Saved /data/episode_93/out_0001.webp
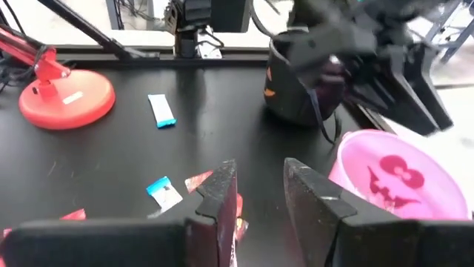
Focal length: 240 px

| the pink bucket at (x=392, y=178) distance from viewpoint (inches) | 14 |
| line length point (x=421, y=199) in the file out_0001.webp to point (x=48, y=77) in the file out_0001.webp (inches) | 23 |
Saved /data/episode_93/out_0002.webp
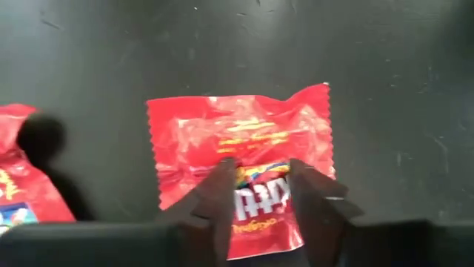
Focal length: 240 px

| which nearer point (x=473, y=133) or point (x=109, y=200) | point (x=109, y=200) |
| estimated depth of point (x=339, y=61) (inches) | 4 |
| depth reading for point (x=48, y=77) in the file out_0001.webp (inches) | 16 |
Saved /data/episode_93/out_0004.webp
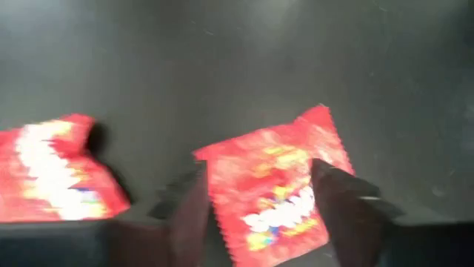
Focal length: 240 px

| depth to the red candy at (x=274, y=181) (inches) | 5 |
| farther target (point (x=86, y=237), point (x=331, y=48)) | point (x=331, y=48) |
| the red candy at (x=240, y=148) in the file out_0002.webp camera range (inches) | 4 |
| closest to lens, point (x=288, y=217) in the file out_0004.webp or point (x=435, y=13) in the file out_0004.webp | point (x=288, y=217) in the file out_0004.webp |
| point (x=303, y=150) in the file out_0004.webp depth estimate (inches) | 6 |
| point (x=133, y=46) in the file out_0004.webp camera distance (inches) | 6 |
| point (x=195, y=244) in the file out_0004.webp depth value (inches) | 3 |
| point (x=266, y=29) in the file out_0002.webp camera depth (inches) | 4 |
